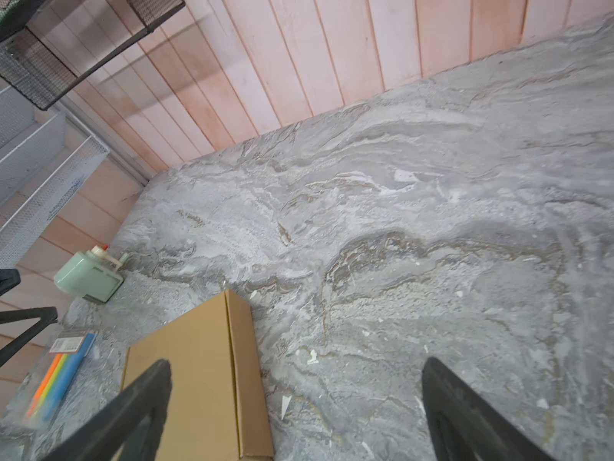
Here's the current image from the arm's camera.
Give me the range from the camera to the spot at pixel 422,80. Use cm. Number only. 46
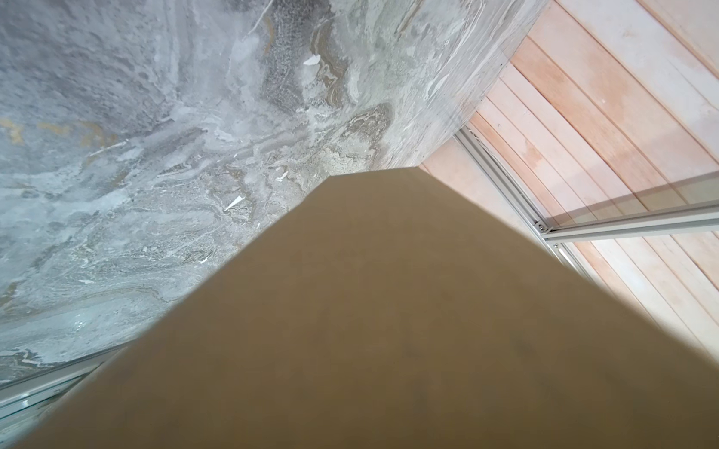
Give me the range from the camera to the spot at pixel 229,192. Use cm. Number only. 24
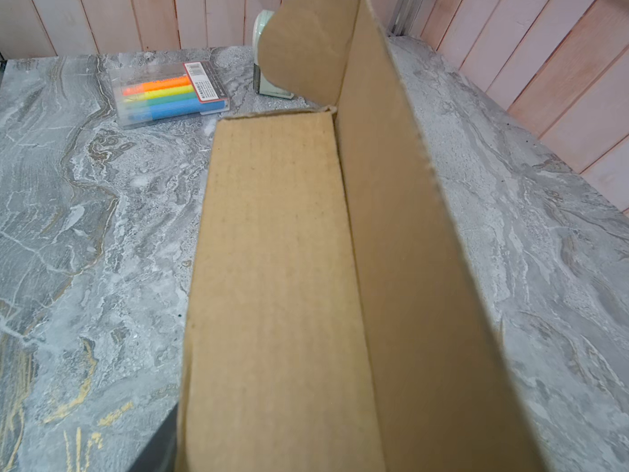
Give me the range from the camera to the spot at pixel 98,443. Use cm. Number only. 18
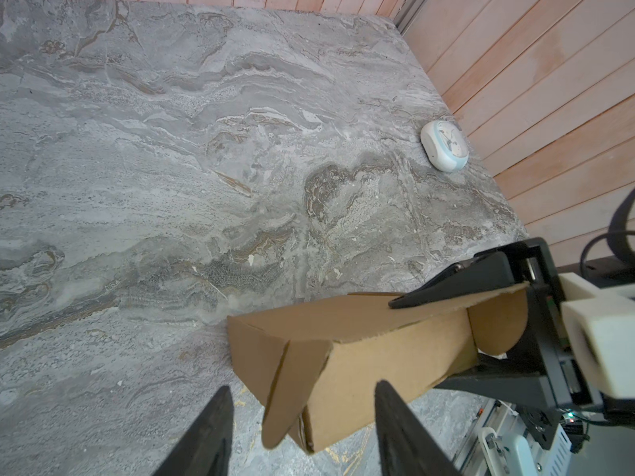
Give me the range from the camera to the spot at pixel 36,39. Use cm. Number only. 28
